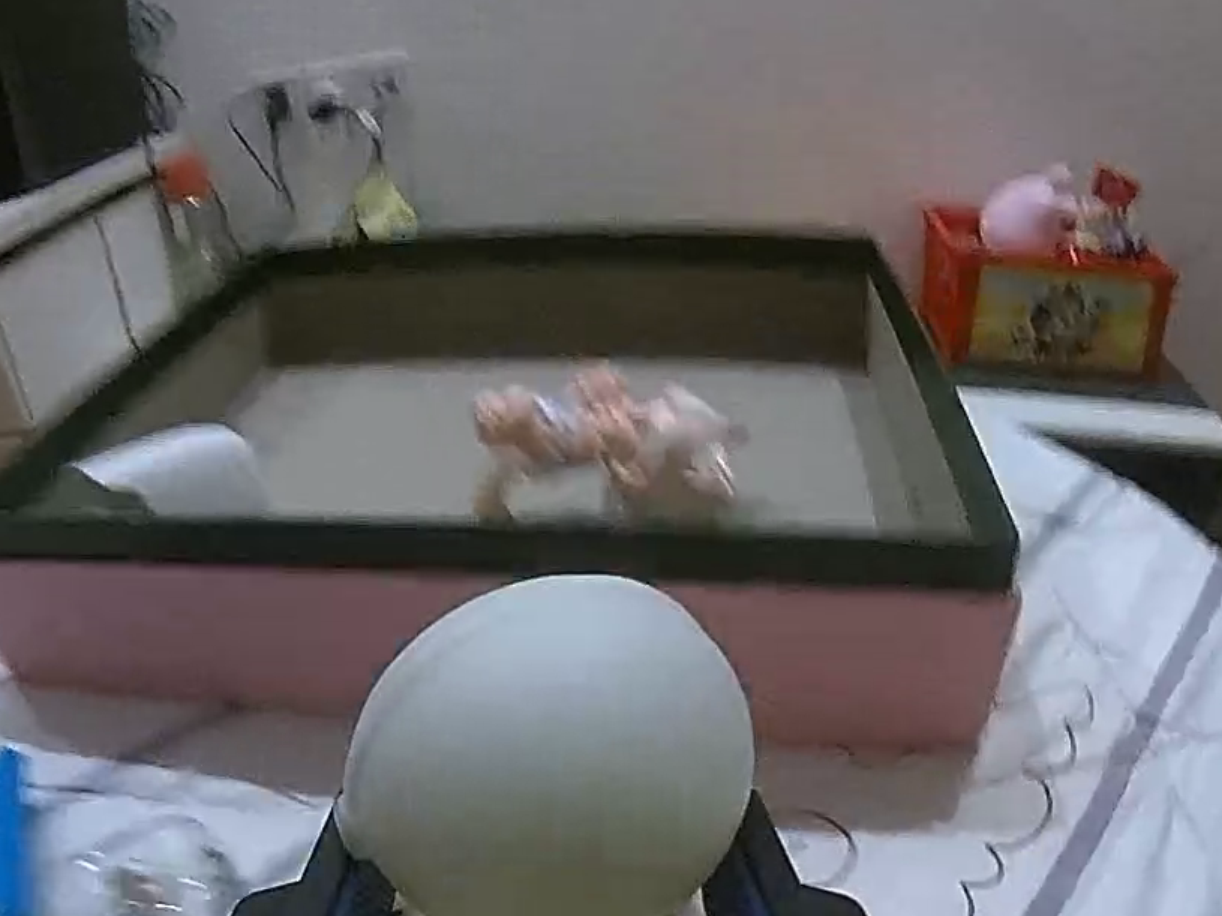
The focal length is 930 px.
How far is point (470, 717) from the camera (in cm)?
9.4
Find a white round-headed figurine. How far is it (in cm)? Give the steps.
Location: (548, 771)
Edge pixels: (344, 775), (719, 861)
Size in the image = sqrt((719 - 344)^2 + (861 - 775)^2) = 385 px
True size ≈ 4.1 cm
Depth = focal length * true size / size in the image = 930 * 4.1 / 385 = 9.9 cm
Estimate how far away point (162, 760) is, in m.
0.224
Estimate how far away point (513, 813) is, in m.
0.091
